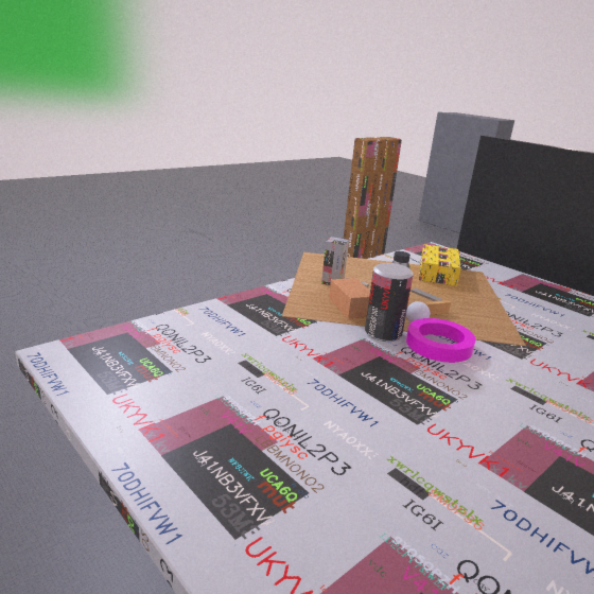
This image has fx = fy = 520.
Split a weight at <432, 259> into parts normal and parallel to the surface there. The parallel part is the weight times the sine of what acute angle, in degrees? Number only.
2
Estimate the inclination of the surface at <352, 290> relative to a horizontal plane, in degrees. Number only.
1
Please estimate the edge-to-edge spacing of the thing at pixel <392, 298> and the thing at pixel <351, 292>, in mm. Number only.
32
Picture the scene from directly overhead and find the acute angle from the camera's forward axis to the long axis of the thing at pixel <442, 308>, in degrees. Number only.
68
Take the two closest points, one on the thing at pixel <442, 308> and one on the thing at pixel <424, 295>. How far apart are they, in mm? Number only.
33
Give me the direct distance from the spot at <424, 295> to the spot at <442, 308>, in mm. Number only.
78
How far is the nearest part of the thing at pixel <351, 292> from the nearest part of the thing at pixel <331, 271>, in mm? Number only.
51
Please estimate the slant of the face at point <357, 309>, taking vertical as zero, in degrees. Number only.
0
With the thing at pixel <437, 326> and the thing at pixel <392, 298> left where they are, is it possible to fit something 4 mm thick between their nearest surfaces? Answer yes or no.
Yes
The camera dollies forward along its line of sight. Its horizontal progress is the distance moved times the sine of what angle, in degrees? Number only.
66
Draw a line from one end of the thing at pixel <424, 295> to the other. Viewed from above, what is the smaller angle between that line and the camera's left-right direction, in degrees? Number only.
48
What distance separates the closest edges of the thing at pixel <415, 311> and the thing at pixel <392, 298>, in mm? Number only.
30
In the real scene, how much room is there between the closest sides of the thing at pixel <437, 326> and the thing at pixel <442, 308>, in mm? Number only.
58
